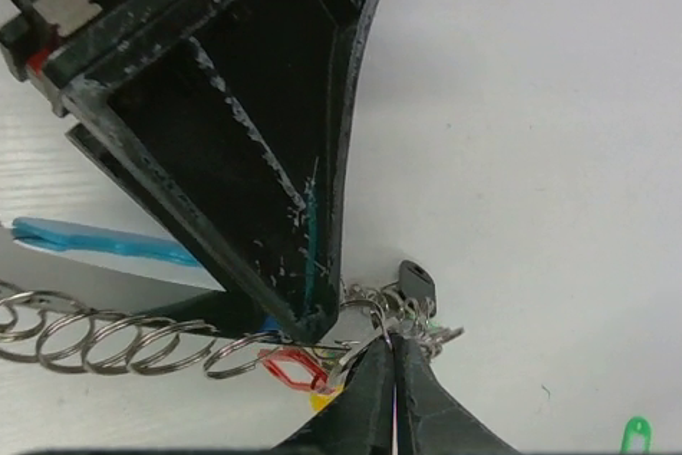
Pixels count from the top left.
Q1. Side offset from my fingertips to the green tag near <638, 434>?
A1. right by 15.7 cm

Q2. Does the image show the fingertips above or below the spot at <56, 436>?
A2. above

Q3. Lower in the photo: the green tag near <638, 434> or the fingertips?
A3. the green tag near <638, 434>

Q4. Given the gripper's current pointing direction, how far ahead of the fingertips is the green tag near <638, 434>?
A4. 7.4 cm

